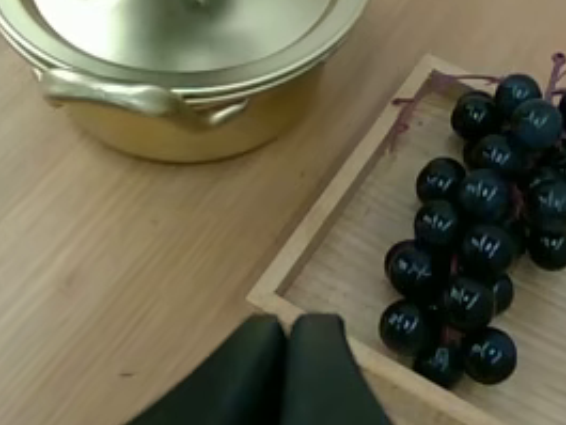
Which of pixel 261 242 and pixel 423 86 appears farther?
pixel 423 86

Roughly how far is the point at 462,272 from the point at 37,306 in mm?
172

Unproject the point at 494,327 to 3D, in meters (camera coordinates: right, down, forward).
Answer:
(0.079, 0.043, 0.308)

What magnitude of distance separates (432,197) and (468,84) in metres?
0.09

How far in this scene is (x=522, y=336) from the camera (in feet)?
1.11

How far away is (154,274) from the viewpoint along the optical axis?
1.189 ft

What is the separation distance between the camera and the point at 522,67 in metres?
0.43

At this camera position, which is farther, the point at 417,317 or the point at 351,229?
the point at 351,229

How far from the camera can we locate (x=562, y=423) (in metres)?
0.32

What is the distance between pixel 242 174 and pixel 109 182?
2.34 inches

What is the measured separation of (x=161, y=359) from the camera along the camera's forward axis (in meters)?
0.34

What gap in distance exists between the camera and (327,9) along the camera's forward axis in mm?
356

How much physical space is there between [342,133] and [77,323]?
149mm

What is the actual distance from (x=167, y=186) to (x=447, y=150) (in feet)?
0.43

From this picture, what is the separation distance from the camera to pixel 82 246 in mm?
370

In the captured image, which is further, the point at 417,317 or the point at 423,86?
the point at 423,86

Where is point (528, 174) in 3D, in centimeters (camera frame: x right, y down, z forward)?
(10.1, -1.6, 33.3)

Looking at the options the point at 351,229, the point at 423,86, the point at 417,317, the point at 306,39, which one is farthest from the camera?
the point at 423,86

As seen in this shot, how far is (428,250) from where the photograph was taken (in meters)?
0.32

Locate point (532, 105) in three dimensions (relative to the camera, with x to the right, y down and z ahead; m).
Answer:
(0.102, -0.043, 0.327)

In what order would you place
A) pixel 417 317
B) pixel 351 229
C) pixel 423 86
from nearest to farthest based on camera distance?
pixel 417 317 < pixel 351 229 < pixel 423 86

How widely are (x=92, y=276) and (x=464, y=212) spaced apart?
15.7 cm

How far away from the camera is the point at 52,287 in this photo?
35.9cm
